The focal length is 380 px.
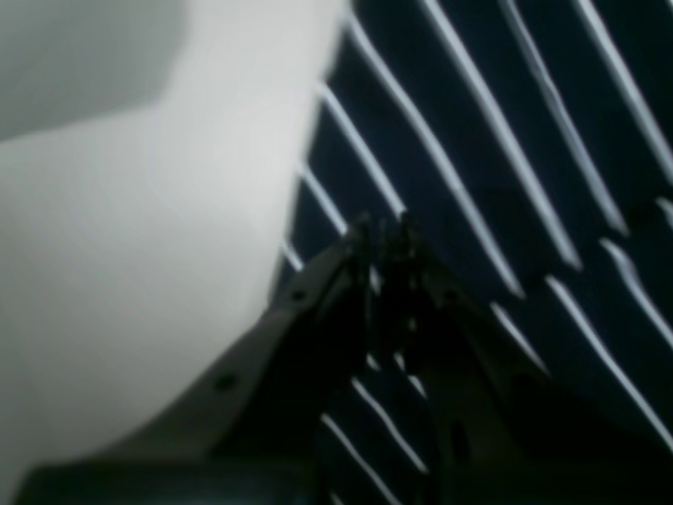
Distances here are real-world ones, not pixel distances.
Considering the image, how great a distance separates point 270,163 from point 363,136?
0.150 ft

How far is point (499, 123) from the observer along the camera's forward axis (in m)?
0.151

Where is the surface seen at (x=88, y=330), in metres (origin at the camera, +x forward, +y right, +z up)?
(0.251, -0.150, -0.048)

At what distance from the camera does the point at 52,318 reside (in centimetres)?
25.7

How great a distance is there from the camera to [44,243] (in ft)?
0.787

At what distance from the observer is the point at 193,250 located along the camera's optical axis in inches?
8.20

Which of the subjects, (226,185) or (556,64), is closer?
(556,64)

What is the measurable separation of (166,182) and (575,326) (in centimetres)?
21.0

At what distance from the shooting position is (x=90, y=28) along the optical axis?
0.190m

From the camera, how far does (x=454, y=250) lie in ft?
0.553

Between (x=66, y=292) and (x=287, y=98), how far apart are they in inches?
7.20

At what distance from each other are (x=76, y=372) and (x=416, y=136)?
10.26 inches

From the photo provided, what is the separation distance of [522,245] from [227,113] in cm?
14.6

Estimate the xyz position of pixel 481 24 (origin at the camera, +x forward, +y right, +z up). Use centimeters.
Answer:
(14.2, 5.6, 8.8)

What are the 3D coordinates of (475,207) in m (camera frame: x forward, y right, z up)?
(0.162, 0.061, 0.020)

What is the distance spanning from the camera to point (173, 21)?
0.579 feet

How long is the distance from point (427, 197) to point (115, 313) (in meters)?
0.194

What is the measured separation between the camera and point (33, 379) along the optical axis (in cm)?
28.0

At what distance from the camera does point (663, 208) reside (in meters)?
0.145
